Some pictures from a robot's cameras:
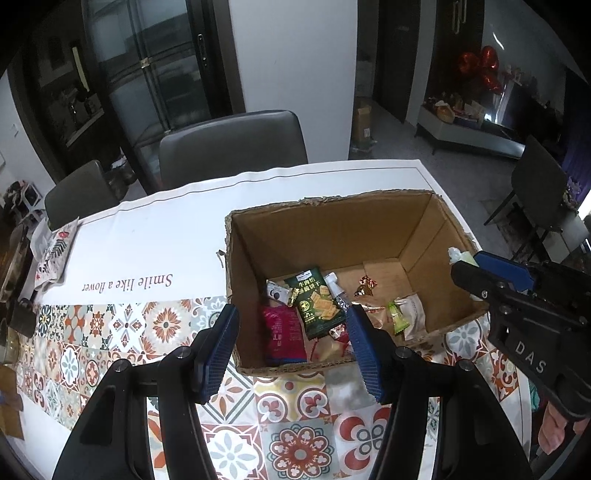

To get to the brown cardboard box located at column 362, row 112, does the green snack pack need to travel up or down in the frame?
up
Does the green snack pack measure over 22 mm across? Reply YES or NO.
YES
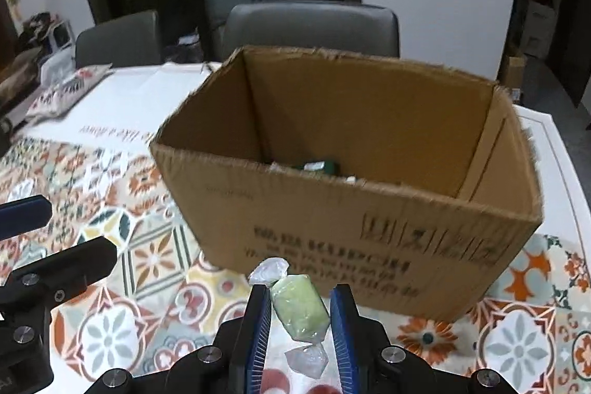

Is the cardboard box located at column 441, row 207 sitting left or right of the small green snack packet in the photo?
right
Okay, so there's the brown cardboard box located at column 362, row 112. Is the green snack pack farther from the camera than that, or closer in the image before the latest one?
closer
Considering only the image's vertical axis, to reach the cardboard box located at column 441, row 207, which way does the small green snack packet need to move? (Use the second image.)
up
